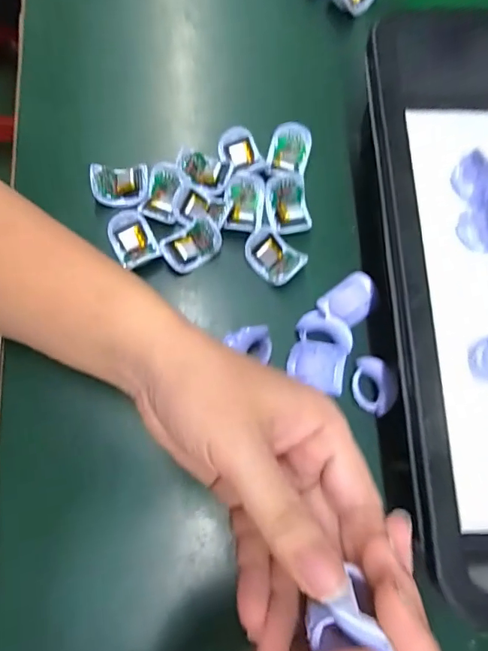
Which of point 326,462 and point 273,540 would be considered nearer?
point 273,540

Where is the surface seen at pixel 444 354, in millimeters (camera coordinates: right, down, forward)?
(141, 21, 348)

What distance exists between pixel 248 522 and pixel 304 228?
20.9cm

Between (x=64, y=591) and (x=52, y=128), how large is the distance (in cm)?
79.5

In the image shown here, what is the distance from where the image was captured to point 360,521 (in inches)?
8.35

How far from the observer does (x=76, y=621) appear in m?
0.36

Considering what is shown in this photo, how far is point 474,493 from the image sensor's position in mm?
317

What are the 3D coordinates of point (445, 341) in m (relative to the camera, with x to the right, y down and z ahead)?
(0.143, 0.011, 0.350)

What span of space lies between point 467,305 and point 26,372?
1.271 feet

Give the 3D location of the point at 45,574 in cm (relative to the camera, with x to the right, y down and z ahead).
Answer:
(-17.2, 21.2, 38.0)

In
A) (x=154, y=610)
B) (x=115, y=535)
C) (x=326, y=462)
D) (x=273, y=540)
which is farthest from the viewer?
(x=115, y=535)

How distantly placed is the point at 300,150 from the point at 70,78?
2.044 feet

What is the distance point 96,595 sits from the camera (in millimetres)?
375

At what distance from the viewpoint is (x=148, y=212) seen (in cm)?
33.6

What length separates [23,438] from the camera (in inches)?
16.50

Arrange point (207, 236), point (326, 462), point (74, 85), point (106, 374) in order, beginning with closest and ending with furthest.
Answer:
point (326, 462)
point (106, 374)
point (207, 236)
point (74, 85)

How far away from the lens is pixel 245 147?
362mm

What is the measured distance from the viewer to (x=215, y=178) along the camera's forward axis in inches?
13.85

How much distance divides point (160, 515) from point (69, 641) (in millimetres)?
115

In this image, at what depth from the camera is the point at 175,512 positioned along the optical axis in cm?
41.8

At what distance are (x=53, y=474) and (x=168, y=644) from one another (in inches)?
6.88

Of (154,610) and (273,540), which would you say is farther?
(154,610)

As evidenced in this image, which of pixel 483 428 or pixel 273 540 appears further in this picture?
pixel 483 428
